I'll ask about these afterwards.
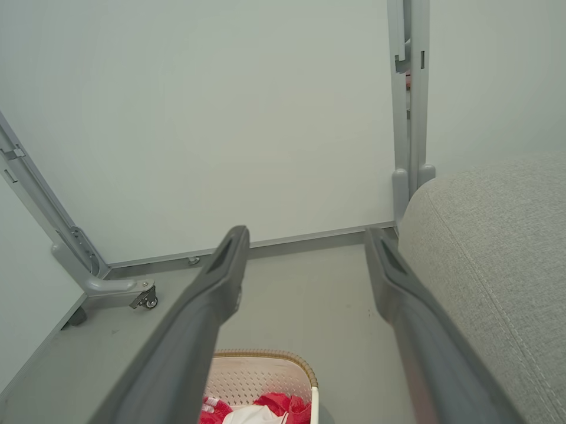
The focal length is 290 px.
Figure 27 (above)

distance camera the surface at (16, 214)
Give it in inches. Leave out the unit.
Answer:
27.8
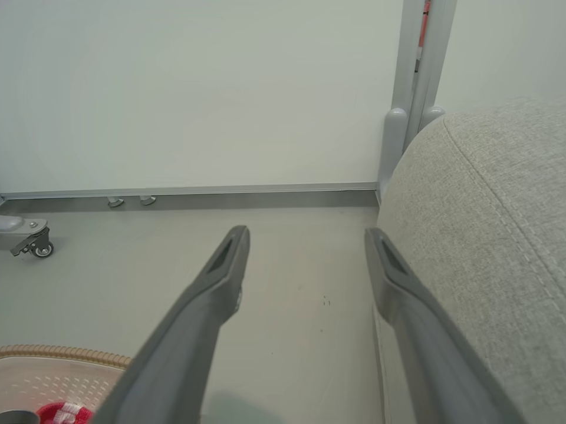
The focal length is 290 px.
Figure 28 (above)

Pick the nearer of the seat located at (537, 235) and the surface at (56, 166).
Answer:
seat located at (537, 235)
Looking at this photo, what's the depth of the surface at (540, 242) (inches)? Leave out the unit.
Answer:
5.1
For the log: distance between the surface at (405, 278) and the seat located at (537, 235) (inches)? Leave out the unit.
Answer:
4.0
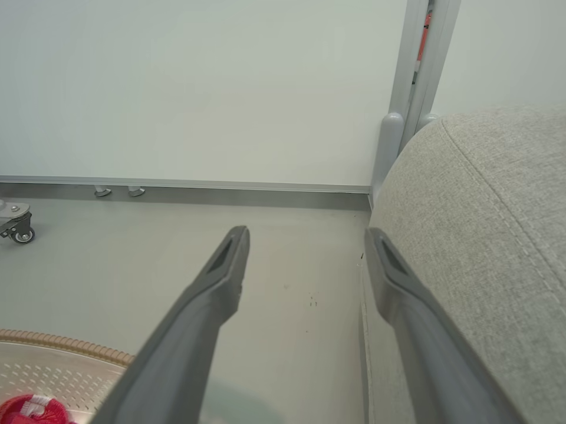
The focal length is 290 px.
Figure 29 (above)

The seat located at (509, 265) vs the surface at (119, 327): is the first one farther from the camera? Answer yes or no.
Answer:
no
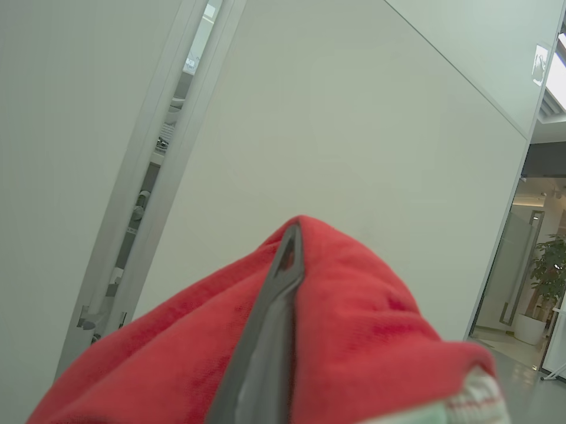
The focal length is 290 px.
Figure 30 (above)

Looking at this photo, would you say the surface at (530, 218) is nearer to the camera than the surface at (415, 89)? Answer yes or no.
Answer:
no
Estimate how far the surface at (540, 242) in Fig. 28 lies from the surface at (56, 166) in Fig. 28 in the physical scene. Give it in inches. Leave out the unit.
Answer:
33.2
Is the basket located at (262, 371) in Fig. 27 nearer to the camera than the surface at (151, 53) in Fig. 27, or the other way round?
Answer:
basket located at (262, 371) in Fig. 27
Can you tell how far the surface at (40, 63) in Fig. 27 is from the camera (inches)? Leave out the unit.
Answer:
26.0
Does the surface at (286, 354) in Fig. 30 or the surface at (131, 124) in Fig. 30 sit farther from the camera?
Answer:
surface at (131, 124) in Fig. 30
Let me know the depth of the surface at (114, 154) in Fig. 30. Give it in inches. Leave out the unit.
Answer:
17.6
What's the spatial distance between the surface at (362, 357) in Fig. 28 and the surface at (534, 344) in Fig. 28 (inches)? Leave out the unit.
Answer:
13.4
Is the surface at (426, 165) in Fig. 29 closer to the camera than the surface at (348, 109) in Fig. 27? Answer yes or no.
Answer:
yes
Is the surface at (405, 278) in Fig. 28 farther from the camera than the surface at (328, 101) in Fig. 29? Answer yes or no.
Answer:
no
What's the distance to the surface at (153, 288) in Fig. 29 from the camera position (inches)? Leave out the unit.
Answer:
20.5
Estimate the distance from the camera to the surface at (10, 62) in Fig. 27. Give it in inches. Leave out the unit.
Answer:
26.0
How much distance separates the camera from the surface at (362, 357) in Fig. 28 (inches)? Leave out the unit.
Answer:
16.2
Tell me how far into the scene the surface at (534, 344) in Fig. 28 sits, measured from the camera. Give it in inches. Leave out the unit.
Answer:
4.3
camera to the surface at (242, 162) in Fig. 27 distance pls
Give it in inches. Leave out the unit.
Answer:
29.9
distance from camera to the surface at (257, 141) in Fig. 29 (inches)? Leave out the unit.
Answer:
22.9
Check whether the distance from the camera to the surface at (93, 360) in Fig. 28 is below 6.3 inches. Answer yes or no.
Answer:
no
